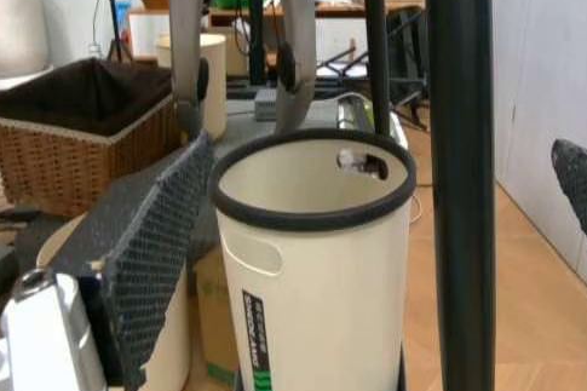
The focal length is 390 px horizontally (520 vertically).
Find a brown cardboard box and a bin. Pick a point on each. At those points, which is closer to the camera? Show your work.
Brown cardboard box: pixel (218, 340), depth ≈ 72.1 cm
Bin: pixel (283, 258), depth ≈ 35.8 cm
Depths: 35.8 < 72.1
Closer to the camera: bin
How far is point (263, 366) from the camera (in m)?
0.408
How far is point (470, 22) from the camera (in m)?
0.285
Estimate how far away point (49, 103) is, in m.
1.085
